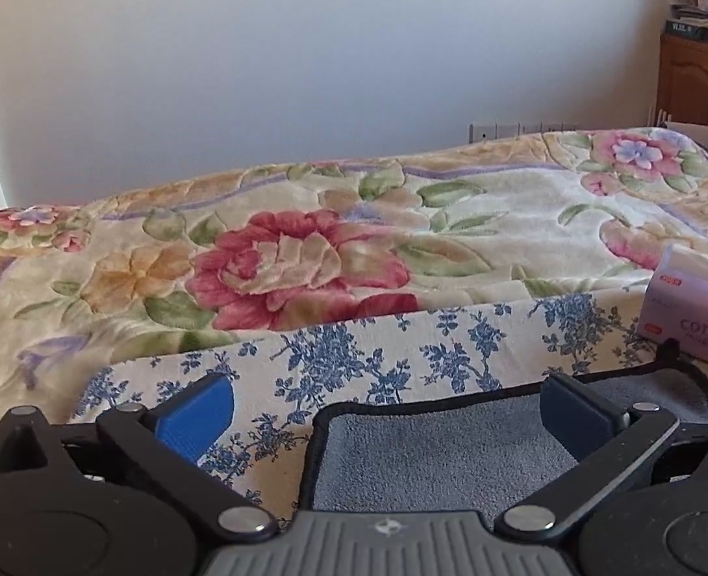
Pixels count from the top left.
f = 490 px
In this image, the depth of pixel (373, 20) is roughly 4.3 feet.
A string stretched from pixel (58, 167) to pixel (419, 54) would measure 4.2 feet.
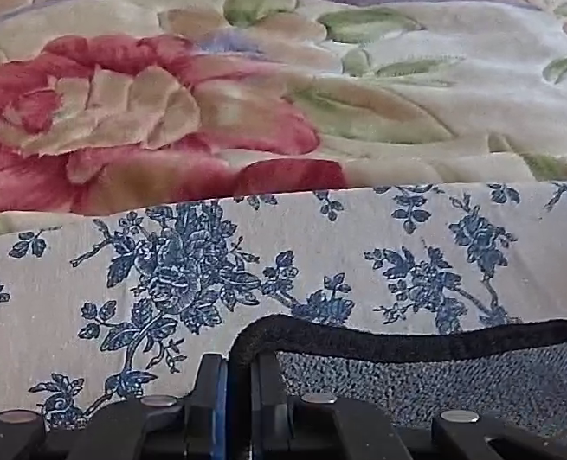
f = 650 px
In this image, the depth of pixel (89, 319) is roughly 0.8 feet.
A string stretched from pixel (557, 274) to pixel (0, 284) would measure 0.8 feet.
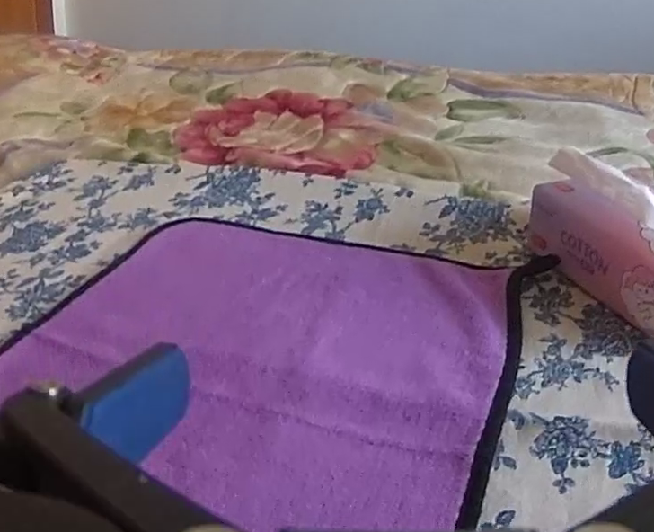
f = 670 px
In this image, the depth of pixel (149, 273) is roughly 1.5 feet.
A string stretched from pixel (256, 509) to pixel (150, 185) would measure 1.3 feet.
